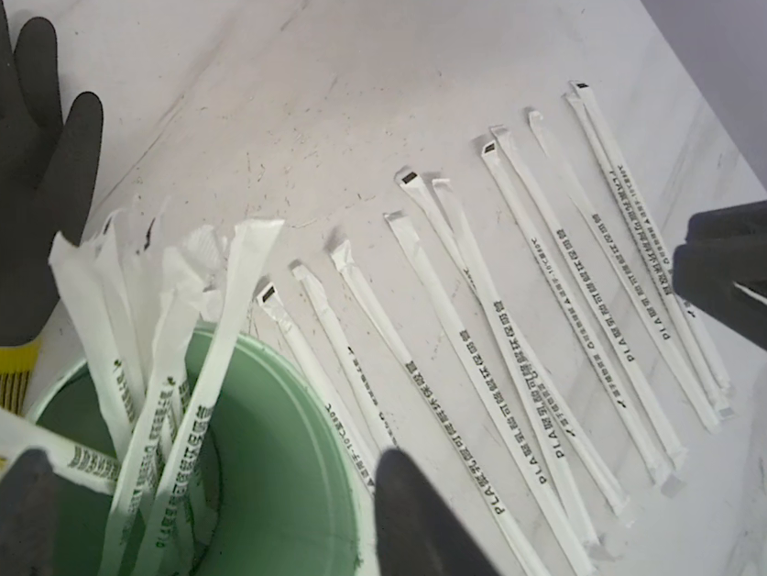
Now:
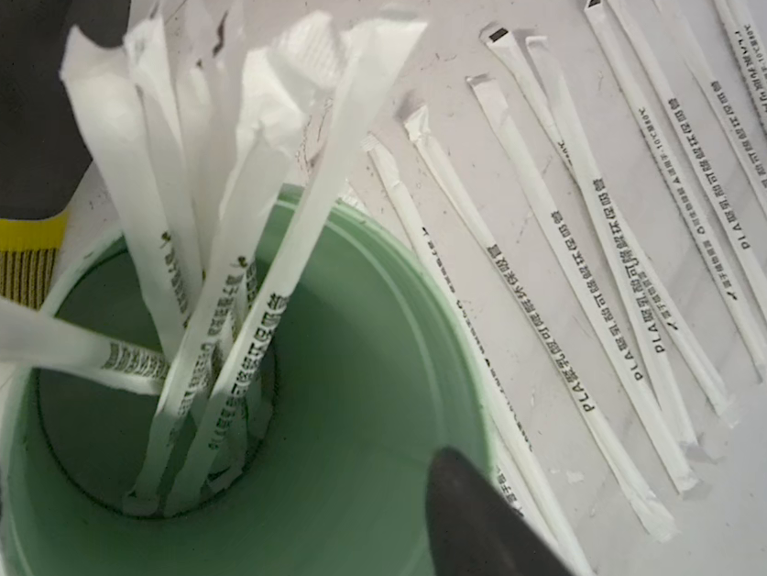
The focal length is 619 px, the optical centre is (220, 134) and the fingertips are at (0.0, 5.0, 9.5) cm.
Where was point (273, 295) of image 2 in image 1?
[199, 407]
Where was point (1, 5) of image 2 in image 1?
out of view
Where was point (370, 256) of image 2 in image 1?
[273, 376]
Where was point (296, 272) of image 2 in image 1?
[215, 389]
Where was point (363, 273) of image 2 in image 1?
[275, 391]
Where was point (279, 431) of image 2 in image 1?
[221, 536]
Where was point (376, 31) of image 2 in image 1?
[250, 227]
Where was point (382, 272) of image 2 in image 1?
[288, 391]
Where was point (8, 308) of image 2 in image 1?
[10, 418]
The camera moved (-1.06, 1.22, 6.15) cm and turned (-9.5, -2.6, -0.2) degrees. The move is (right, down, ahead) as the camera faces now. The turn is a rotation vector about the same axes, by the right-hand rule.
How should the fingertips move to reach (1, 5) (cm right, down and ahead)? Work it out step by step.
Same point in image 1: out of view, so can't triangulate
Estimated depth ≈ 27.5 cm
Right of the camera ≈ -9.8 cm
Down from the camera ≈ -5.3 cm
From the fingertips = (right, down, depth) - fingertips = (-9.8, -5.3, 27.5) - (0.0, 5.0, 9.5) = (-9.8, -10.3, 18.0) cm
If I closed now, would that point be between the fingertips? no
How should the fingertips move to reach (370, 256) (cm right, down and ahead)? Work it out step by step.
Same point in image 1: (273, 376)
Lens distortion: small
Without the rotation = (273, 376) rotated by (9.5, 2.6, 0.2) degrees = (298, 265)
Disparity in x = 298 - 370 = -72 px
Pixels from centre = 298 - 220 = 78 px
Depth = (focal length × move right - pixels from centre × move ahead) / disparity = (619 × (-1.06) - 78 × 6.15) / (-72) = (-656.14 - 479.7) / (-72) = -1135.84 / (-72) = 15.8 cm
Right of the camera ≈ 3.8 cm
Down from the camera ≈ 2.9 cm
From the fingertips = (right, down, depth) - fingertips = (3.8, 2.9, 15.8) - (0.0, 5.0, 9.5) = (3.8, -2.1, 6.3) cm
If I closed now, would that point be between the fingertips? no
